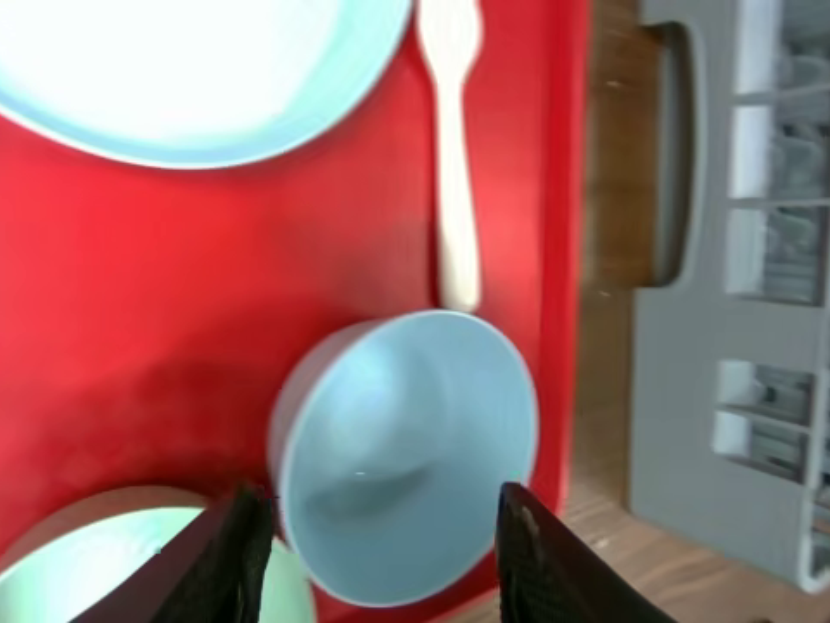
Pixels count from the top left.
[INFO] the red plastic tray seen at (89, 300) left/right of gripper: left
[INFO] wrist-cam gripper alignment to the spoon seen at (460, 32): right 3.5 centimetres, up 7.5 centimetres
[INFO] side offset from the jaws to the plate seen at (165, 83): left 7.5 centimetres
